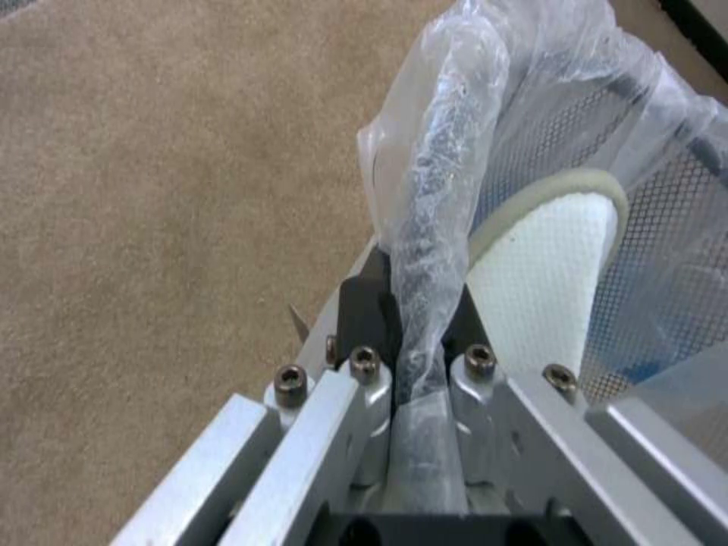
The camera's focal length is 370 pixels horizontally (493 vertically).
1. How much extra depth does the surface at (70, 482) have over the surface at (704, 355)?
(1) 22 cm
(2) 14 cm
(2)
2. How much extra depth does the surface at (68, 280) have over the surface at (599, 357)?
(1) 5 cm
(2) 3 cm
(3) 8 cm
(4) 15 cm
(4)
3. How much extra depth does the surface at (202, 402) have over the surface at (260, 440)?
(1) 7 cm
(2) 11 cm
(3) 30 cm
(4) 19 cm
(3)
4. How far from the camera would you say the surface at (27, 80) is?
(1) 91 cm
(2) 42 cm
(2)
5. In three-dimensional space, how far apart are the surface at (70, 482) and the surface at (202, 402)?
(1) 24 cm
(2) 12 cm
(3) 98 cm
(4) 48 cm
(2)
